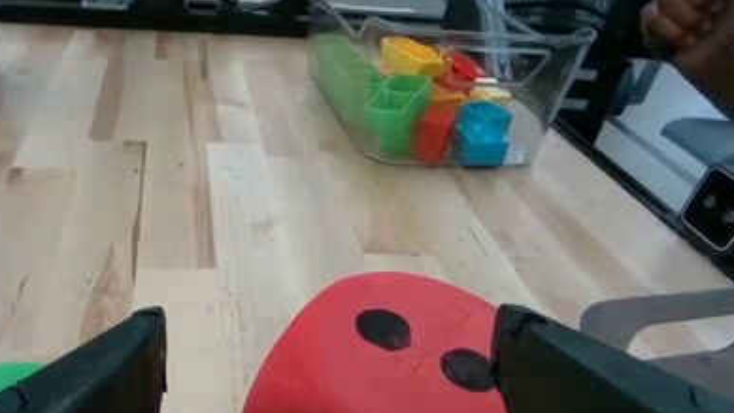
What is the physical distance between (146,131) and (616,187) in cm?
36.7

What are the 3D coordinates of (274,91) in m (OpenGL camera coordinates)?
(-0.088, 0.107, -0.566)

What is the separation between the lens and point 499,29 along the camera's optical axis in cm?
70.3

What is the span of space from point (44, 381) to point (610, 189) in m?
0.490

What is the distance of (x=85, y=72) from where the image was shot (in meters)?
0.536

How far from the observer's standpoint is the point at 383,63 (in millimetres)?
465

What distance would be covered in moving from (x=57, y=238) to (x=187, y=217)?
0.077m

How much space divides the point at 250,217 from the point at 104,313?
0.119 meters

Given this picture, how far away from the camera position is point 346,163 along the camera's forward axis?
1.523 ft

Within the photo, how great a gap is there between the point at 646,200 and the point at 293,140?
0.271 meters

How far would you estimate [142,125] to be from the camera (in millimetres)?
464

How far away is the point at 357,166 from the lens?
464mm

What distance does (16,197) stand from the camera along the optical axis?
351 mm

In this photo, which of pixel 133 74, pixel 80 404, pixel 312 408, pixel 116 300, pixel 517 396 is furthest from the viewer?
pixel 133 74

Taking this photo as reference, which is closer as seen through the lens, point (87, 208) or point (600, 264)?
point (87, 208)

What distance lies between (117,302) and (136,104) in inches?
9.97

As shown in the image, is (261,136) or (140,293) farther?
(261,136)

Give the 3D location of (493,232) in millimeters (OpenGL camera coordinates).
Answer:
(80, -18, -415)

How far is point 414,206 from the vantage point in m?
0.427

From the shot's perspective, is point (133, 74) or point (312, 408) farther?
point (133, 74)

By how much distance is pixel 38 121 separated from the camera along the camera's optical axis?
0.441 meters

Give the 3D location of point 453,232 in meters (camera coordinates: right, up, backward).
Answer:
(0.054, -0.017, -0.406)

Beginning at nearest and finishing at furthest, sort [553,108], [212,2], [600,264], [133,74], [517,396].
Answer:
[517,396], [600,264], [553,108], [133,74], [212,2]
